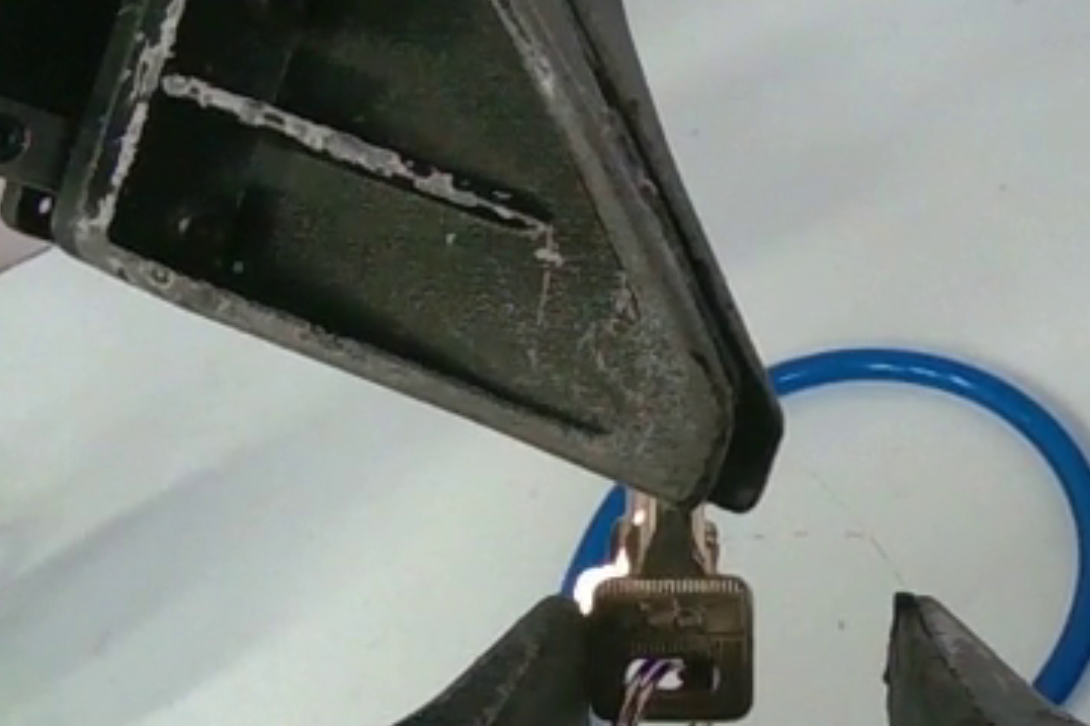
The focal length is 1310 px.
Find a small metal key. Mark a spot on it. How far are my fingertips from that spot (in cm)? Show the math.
Where the fingertips would meet: at (737, 623), depth ≈ 14.9 cm
Small metal key: at (672, 606), depth ≈ 13.9 cm
Forward = object depth - fingertip depth = 13.9 - 14.9 = -1.0 cm
Right of the fingertips ≈ -0.7 cm
Down from the fingertips ≈ -0.3 cm
Total distance = √(forward² + right² + down²) = √((-1.0)² + (-0.7)² + (-0.3)²) = 1.3 cm
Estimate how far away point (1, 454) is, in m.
0.558
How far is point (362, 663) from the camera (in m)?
0.467
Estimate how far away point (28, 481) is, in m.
0.546
